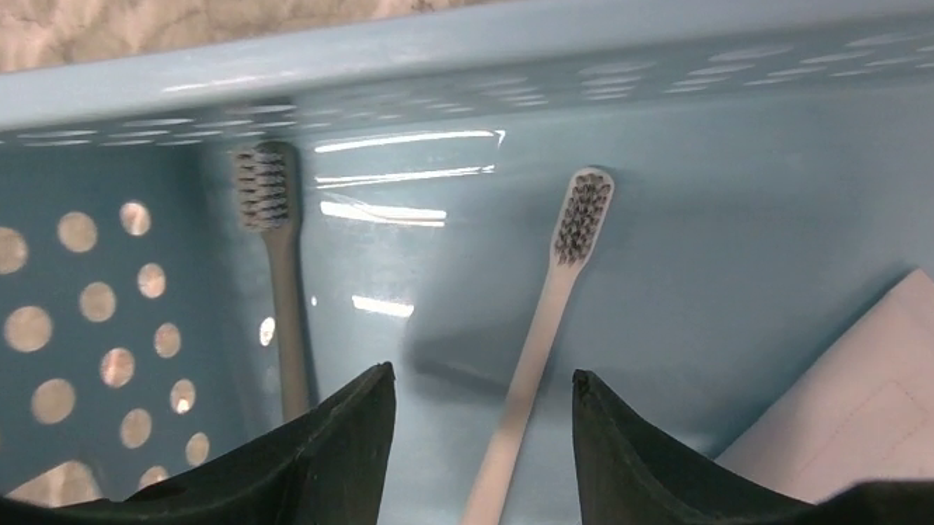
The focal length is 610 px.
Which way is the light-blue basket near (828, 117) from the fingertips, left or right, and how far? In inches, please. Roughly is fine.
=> Right: 3 in
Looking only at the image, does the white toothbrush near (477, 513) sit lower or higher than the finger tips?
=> Lower
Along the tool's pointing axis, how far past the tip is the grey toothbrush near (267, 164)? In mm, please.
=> Around 34 mm
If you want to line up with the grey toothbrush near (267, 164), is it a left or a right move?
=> Left
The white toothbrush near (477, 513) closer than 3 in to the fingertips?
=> Yes
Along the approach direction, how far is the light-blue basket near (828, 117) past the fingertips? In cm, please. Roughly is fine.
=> Around 3 cm
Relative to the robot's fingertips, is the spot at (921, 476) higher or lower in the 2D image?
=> Lower
